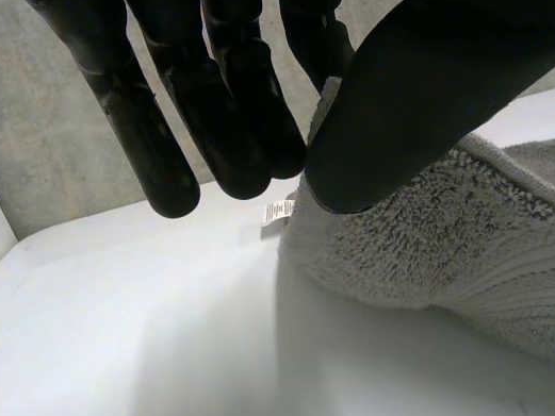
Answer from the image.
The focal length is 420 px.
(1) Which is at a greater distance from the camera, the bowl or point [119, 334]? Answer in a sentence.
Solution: I can't spot any bowl.
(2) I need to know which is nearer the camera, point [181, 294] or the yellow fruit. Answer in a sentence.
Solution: The camera can't see the yellow fruit from here.
